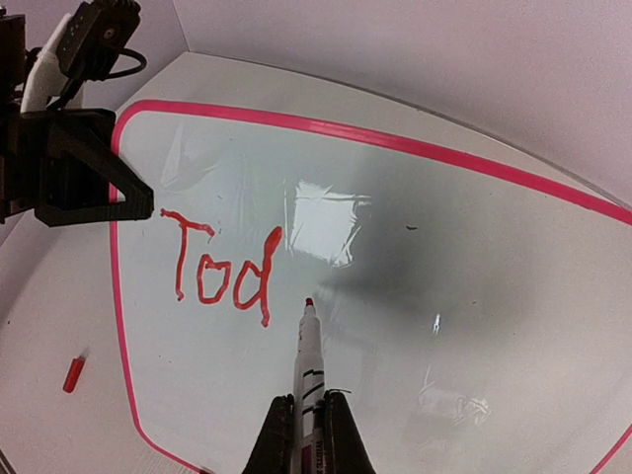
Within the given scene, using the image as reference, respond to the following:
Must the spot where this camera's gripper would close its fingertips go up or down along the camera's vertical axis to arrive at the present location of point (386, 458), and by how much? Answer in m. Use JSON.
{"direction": "down", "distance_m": 0.084}

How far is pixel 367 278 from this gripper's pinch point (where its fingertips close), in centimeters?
7.1

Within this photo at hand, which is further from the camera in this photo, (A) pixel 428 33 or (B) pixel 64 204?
(A) pixel 428 33

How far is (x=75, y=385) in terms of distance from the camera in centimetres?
29.3

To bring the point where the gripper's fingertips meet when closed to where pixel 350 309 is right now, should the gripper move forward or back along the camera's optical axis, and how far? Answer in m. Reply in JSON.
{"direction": "forward", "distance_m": 0.062}

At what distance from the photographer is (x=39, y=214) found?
166mm

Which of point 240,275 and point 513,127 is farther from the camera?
point 513,127

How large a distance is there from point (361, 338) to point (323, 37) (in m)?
0.47

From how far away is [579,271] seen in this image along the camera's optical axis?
0.12 metres

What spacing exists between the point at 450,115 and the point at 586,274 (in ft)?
1.34

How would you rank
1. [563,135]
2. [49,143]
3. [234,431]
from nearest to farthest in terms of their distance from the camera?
[49,143] → [234,431] → [563,135]

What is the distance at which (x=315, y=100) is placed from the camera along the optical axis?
47.4cm

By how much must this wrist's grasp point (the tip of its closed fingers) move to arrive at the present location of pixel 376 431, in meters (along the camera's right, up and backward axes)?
(0.039, -0.059, -0.078)

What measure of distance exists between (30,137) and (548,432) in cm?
34.4

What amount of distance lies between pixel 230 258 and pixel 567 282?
0.533ft

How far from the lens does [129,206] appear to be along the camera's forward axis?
0.554 feet

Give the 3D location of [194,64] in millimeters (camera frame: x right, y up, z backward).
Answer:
(-218, 328, -560)

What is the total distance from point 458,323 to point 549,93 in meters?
0.39

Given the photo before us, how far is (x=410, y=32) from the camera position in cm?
38.3

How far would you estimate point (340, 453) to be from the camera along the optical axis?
6.4cm

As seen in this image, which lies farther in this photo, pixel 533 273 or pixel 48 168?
pixel 48 168

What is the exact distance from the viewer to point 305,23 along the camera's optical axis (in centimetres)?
45.1

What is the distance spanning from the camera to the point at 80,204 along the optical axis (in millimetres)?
175

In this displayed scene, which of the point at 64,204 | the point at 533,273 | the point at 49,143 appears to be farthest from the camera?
the point at 64,204

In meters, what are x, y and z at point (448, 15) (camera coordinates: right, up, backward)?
(0.172, 0.275, -0.333)

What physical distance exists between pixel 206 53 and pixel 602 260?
0.73 m

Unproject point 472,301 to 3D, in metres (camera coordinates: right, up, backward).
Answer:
(0.073, -0.028, -0.138)
